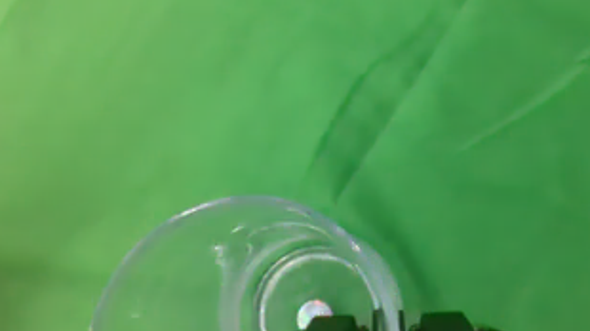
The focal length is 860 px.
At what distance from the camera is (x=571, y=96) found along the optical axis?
35.8cm

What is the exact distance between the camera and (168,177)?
1.302 feet

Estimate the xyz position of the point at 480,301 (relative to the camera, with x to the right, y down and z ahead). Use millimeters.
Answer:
(79, 58, 366)

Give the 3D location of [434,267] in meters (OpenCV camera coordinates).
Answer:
(0.060, 0.044, 0.370)

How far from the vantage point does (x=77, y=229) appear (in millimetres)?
405

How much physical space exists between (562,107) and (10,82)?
0.25 metres

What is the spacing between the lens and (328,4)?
1.254ft

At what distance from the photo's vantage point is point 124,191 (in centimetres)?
40.1

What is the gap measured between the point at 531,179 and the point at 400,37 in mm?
85

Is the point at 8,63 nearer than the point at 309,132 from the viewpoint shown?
No

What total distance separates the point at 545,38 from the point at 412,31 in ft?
0.19

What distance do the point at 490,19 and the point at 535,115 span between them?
4.6 centimetres

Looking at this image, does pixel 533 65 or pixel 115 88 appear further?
pixel 115 88

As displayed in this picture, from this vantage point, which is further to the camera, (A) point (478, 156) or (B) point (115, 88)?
(B) point (115, 88)

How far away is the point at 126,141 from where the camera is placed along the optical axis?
1.317ft

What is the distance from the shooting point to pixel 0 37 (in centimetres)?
41.5

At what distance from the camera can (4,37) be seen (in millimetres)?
415
